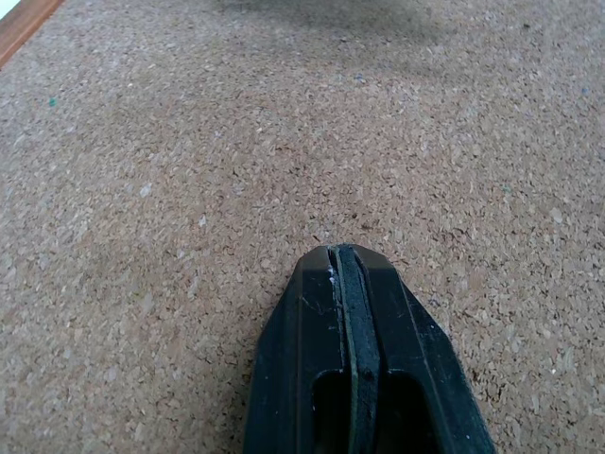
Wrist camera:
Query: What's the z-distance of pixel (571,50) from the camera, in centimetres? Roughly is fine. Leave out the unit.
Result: 14
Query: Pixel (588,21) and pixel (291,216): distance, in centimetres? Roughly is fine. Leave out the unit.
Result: 14
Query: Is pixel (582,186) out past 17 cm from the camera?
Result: no
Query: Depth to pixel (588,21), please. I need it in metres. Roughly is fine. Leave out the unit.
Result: 0.14
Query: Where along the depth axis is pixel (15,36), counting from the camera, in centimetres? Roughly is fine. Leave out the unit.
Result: 16
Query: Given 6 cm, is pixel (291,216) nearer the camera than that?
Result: no
